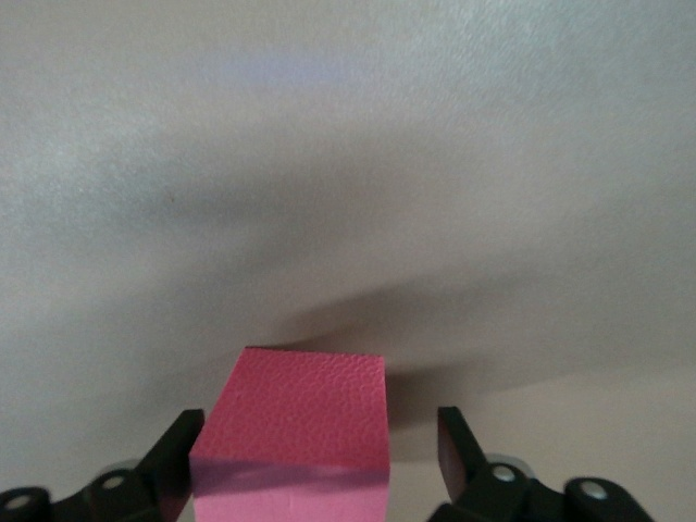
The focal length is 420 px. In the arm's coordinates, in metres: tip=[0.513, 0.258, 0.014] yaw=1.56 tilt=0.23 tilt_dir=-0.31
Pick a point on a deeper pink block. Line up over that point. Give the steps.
Deeper pink block: pixel (290, 448)
Where the gripper would land: (322, 415)
Offset right in the picture ≈ -0.005 m
Offset up in the picture ≈ 0.016 m (measured parallel to the ground, though from here the point appears below the landing spot)
Picture right, in the arm's axes = (cos(yaw), sin(yaw)) = (cos(1.56), sin(1.56)) = (0.011, 1.000)
Picture up, in the arm's axes = (-sin(yaw), cos(yaw)) = (-1.000, 0.011)
Move = offset right × picture right + offset up × picture up = -0.005 × (0.011, 1.000) + 0.016 × (-1.000, 0.011) = (-0.016, -0.005) m
Target = tip + move = (0.513, 0.258) + (-0.016, -0.005) = (0.497, 0.253) m
Distance to move = √((-0.016)² + (-0.005)²) = 0.017 m
Lined up to begin with (within 0.02 m)? 0.017 < 0.02, so yes
